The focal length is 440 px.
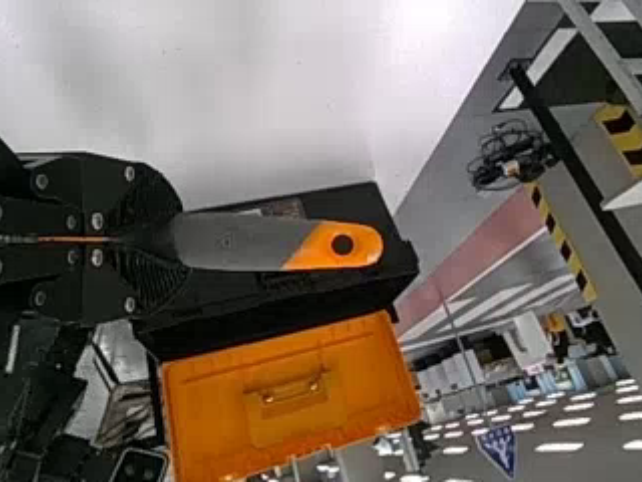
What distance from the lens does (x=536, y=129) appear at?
217.7 cm

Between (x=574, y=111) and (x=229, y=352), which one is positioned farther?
(x=574, y=111)

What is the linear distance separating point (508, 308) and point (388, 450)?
2.71m

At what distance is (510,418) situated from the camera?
708.2 cm

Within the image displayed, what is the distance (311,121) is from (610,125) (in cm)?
227.9

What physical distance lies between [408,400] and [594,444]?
7.78 m

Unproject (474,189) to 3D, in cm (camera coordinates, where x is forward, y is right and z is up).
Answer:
(261.9, 92.2, 30.9)

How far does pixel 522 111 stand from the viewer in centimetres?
200.3

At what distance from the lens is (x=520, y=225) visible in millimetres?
3507

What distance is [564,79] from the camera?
6.018 feet

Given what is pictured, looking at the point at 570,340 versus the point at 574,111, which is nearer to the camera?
the point at 574,111

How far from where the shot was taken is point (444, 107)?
1.663ft

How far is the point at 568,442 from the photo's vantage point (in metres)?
6.95

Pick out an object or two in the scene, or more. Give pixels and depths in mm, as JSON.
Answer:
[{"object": "brush handle", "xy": [245, 242], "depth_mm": 188}]

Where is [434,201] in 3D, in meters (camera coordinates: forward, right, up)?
(2.634, 0.684, 0.237)

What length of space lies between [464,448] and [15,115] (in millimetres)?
6551

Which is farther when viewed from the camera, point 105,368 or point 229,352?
point 105,368

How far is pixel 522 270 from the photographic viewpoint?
478.3cm
